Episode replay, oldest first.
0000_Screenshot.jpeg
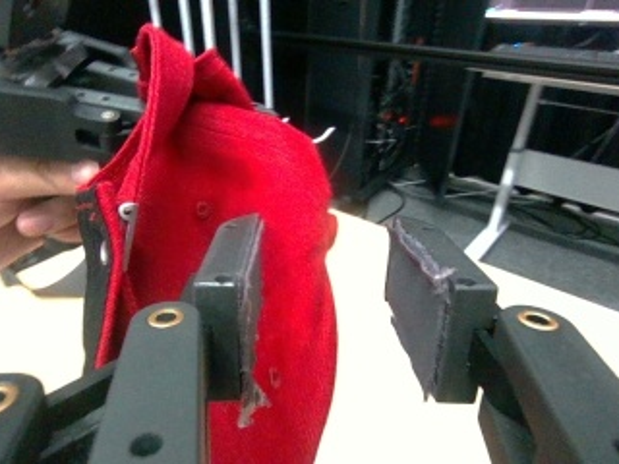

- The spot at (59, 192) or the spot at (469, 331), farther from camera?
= spot at (59, 192)
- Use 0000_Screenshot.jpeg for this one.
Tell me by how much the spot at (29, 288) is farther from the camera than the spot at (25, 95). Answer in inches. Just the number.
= 14.2
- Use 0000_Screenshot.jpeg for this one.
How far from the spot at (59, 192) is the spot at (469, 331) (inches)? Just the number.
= 6.8
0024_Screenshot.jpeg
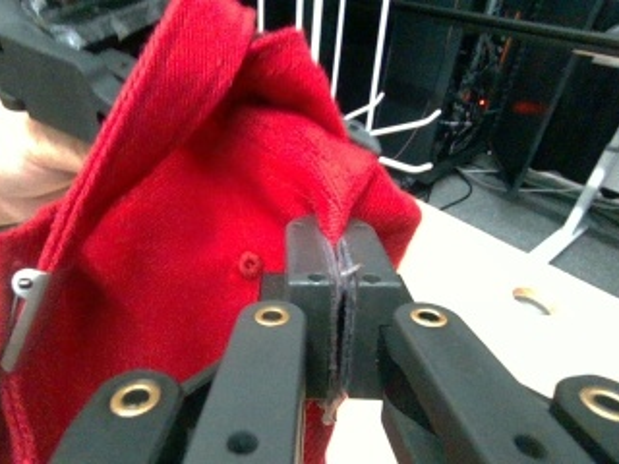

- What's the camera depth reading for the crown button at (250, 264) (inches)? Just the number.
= 5.6
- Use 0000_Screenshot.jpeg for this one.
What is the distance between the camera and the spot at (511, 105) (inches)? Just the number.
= 80.1
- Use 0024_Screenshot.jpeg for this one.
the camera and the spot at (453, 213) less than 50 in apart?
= No.
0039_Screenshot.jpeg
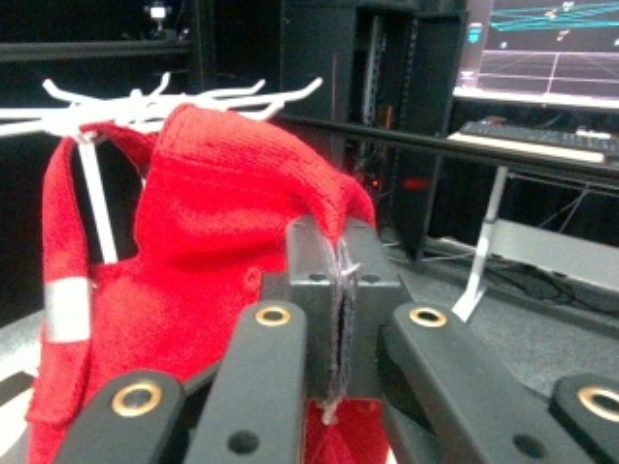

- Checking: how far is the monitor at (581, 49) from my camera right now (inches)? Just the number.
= 52.2
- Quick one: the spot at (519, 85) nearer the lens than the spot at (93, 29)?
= No.
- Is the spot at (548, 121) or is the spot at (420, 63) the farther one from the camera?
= spot at (420, 63)
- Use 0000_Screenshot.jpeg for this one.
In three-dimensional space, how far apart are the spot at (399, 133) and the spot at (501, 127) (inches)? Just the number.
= 19.4
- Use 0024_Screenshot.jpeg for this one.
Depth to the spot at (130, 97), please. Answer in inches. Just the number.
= 3.2
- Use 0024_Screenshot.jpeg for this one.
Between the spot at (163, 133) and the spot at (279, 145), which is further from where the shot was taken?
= spot at (279, 145)
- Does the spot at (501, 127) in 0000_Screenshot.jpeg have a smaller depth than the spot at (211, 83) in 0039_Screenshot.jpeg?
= No.
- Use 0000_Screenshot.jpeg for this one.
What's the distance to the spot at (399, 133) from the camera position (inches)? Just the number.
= 83.1
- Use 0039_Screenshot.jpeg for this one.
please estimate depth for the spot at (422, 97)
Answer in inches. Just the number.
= 70.3
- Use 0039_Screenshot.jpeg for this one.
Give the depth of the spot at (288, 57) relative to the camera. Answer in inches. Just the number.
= 63.9
